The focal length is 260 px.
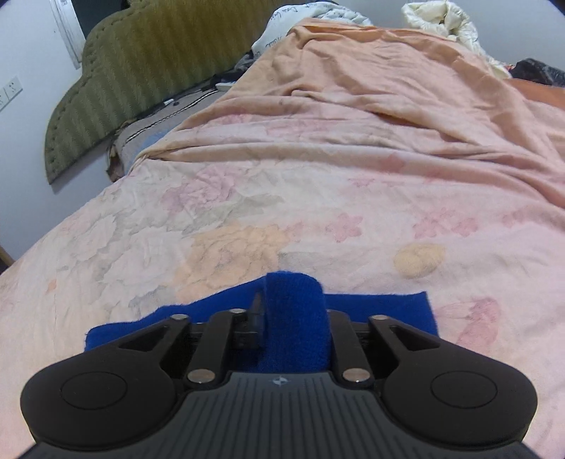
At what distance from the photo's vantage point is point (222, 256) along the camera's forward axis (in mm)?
220

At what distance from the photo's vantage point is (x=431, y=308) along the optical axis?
137 mm

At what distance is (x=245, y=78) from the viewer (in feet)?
1.60

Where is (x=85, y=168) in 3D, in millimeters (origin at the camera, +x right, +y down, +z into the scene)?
(-920, -309, 969)

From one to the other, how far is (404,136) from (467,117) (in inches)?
4.65

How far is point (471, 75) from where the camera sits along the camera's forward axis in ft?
0.86

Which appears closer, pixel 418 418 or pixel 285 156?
pixel 418 418

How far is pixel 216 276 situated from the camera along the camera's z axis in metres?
0.21

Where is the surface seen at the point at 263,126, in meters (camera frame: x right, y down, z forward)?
(-0.022, -0.144, 0.332)

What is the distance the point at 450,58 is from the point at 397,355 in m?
0.46

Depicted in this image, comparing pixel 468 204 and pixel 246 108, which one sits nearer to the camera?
pixel 468 204

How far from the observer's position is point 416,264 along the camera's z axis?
0.16m

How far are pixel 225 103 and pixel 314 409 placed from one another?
472 millimetres

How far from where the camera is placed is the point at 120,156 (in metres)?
0.76

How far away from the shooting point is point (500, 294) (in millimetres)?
127

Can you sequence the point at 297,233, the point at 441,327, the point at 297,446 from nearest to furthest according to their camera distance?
1. the point at 297,446
2. the point at 441,327
3. the point at 297,233

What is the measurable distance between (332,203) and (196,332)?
0.17 m

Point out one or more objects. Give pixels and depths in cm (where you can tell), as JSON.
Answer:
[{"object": "green padded headboard", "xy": [123, 77], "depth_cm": 86.6}, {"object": "small blue fleece cloth", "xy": [381, 311]}, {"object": "cream quilt", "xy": [441, 21]}, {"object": "peach blanket", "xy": [371, 88], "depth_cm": 32.6}, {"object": "floral bedsheet", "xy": [247, 197], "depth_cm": 26.8}]
